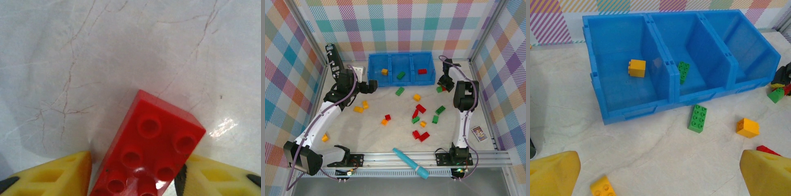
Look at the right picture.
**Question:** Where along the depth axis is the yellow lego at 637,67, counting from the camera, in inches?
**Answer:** I'd say 16.1 in.

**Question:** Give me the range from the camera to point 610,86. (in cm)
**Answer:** Approximately 40.7 cm.

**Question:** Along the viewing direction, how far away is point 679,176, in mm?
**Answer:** I'd say 329 mm.

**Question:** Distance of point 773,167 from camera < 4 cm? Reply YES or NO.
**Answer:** NO

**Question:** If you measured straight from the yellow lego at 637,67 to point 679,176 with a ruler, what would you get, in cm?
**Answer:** 27.0 cm or so.

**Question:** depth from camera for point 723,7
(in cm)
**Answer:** Approximately 54.4 cm.

